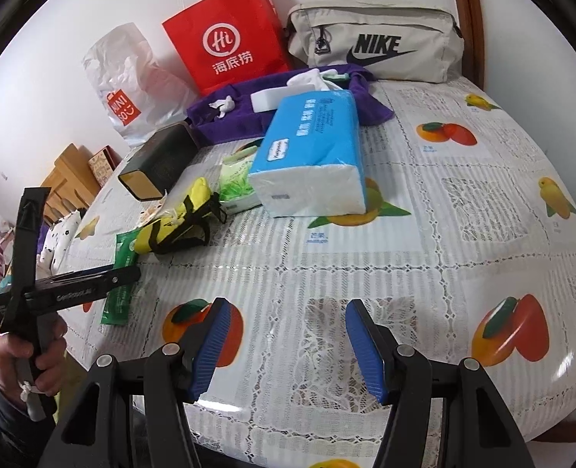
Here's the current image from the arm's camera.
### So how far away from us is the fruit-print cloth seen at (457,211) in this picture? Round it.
17 cm.

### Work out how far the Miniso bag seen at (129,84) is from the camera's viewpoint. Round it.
37 cm.

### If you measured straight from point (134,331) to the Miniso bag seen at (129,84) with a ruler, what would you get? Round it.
52 cm.

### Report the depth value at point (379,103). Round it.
29 cm.

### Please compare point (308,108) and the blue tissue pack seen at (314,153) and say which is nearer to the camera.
The blue tissue pack seen at (314,153).

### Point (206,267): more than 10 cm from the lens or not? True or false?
True.

